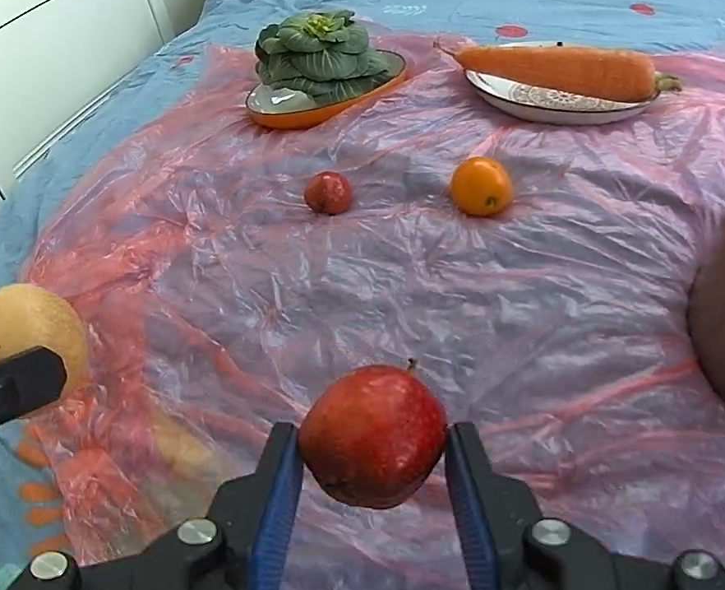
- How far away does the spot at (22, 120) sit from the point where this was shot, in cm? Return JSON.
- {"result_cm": 89.6}
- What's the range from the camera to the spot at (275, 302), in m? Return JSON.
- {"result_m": 0.302}
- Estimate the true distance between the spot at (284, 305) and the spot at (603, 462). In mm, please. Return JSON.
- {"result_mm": 195}
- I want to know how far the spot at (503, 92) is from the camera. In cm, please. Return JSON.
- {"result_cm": 41.9}
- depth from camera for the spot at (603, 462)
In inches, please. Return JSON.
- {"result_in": 7.6}
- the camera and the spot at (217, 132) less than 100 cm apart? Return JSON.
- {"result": true}
